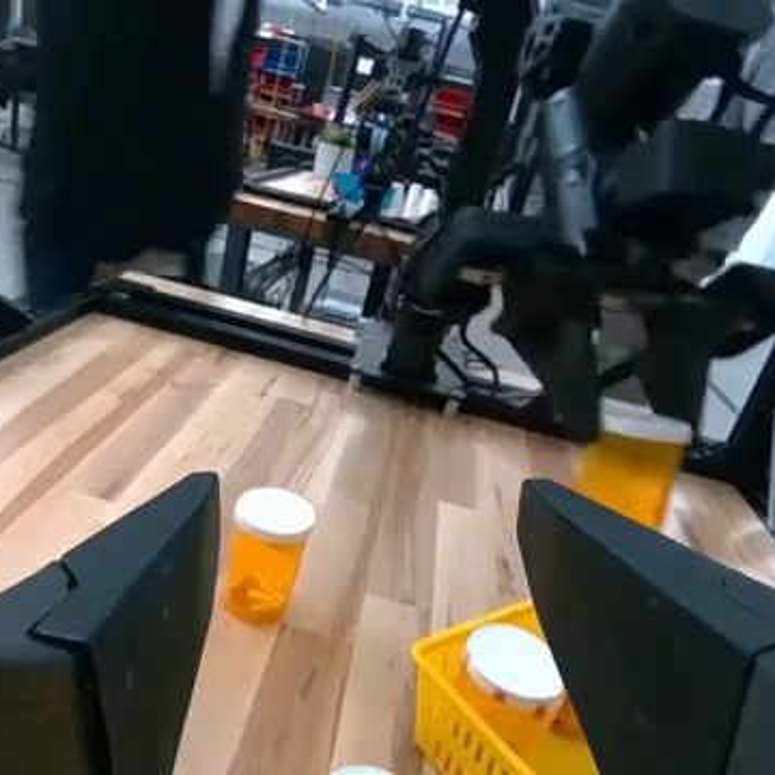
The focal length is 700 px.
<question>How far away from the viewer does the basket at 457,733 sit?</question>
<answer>310 millimeters or so.</answer>
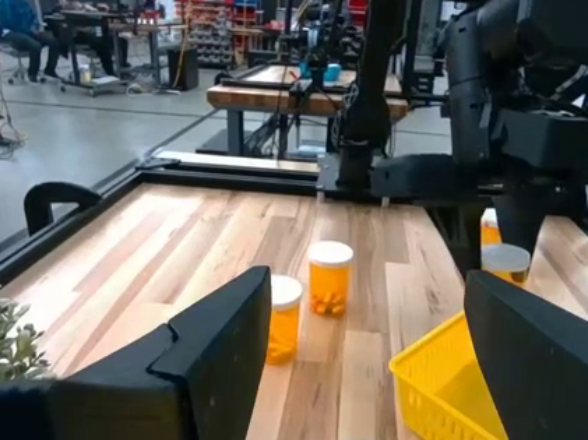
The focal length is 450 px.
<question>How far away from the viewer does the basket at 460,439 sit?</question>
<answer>296 millimeters or so.</answer>
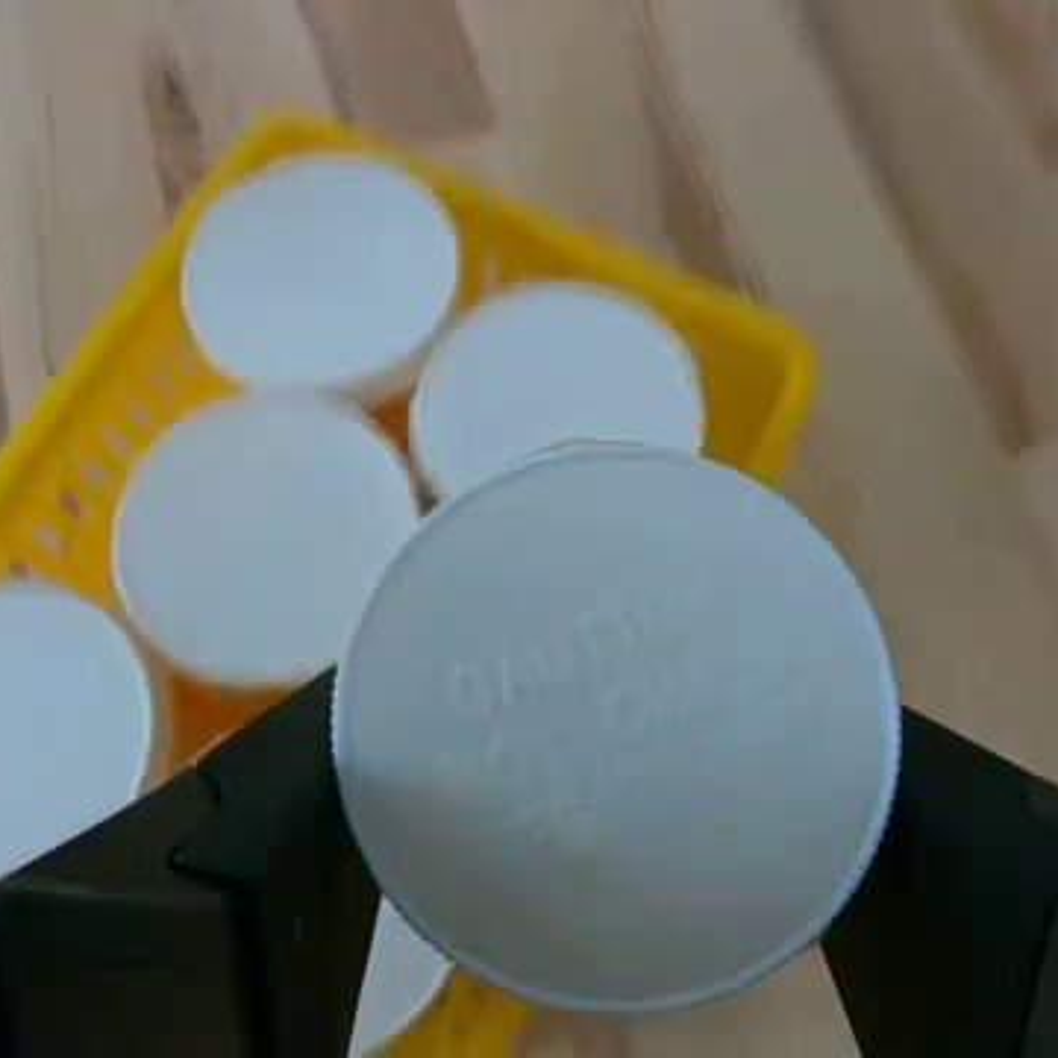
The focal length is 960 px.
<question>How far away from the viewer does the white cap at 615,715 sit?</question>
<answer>74 millimeters or so.</answer>
